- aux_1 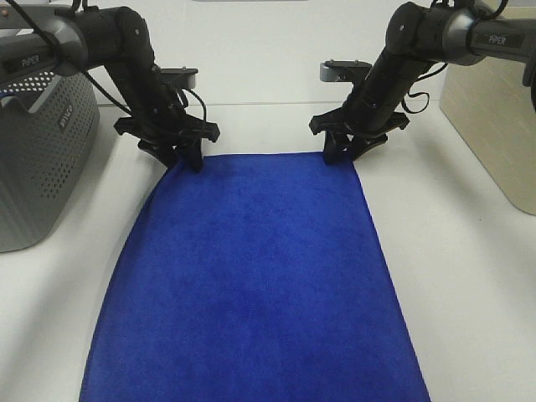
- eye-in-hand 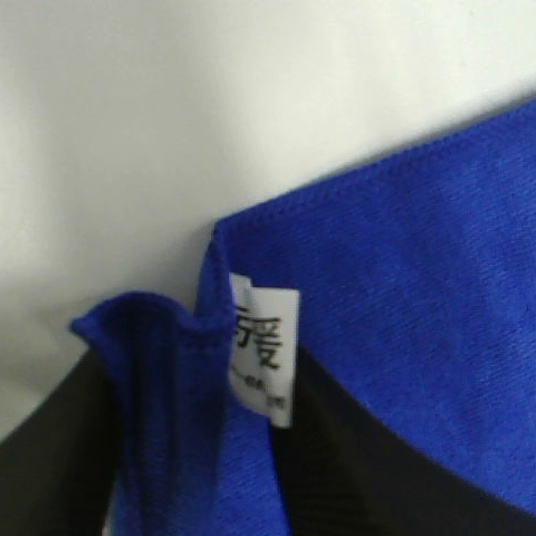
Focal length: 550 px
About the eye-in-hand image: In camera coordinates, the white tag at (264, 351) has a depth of 10.0 cm.
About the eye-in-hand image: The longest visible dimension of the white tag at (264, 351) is 2.4 cm.
